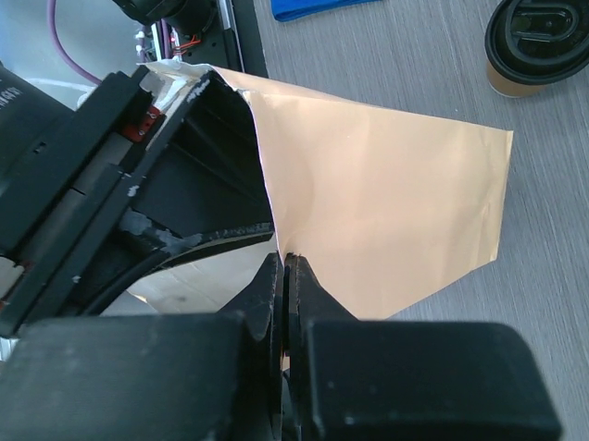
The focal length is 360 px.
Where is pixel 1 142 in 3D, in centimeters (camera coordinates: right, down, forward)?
(-8.5, -2.3, 10.4)

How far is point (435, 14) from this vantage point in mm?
416

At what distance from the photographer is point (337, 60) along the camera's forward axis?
17.91 inches

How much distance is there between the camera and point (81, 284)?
98 mm

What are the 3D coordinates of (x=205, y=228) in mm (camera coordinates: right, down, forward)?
(-30, 3, 124)

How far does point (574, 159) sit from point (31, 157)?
461mm

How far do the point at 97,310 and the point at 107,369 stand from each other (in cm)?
7.6

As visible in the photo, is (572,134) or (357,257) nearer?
(357,257)

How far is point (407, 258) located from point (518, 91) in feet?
0.84

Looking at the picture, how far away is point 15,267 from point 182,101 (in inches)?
2.63

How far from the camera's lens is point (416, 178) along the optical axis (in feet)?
0.70

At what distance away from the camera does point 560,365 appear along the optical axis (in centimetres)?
38.3

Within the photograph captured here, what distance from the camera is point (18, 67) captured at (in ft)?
2.09

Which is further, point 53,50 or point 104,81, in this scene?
point 53,50

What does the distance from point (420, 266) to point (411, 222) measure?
1.34 inches

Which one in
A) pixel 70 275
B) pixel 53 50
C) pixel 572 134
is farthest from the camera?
pixel 53 50

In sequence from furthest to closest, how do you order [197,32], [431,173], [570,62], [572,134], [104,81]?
[197,32]
[572,134]
[570,62]
[431,173]
[104,81]

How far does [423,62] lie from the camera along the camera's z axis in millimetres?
421

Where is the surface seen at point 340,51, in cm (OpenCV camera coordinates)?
(5.8, -21.3, 45.3)

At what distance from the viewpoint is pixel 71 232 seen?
0.09 meters

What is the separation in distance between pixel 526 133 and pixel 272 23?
0.34 metres

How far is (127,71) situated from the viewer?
0.56 meters

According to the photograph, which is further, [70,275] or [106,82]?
[106,82]
